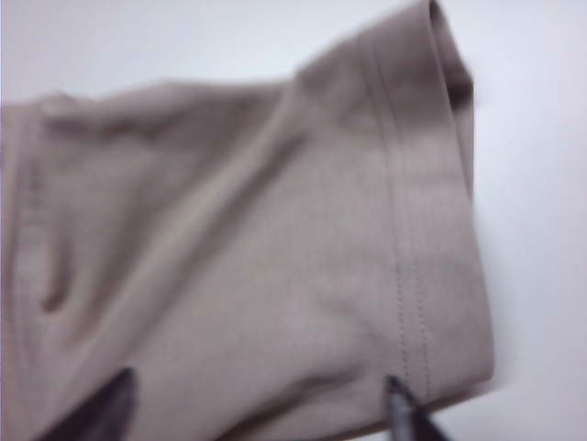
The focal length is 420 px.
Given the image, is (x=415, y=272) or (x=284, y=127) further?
(x=284, y=127)

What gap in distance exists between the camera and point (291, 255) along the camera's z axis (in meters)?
0.159

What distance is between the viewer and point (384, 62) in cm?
15.7

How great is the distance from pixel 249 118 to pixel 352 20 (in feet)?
0.203

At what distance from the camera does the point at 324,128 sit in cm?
17.2

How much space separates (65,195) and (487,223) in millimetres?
175

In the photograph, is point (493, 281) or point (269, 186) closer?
point (493, 281)

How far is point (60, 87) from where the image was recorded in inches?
9.16

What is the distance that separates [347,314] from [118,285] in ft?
0.320

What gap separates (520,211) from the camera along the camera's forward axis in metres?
0.144

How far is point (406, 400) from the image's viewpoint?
0.291 ft

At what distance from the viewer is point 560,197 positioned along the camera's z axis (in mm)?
141

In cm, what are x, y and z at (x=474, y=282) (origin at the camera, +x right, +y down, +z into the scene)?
(5.8, 2.1, 13.8)

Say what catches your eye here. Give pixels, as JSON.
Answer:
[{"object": "stitched band", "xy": [408, 249]}]

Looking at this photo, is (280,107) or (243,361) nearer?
(243,361)

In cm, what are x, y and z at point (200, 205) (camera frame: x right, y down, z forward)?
(-4.1, -0.6, 17.4)

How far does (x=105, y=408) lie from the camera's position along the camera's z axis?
0.263ft

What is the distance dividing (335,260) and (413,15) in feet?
0.298
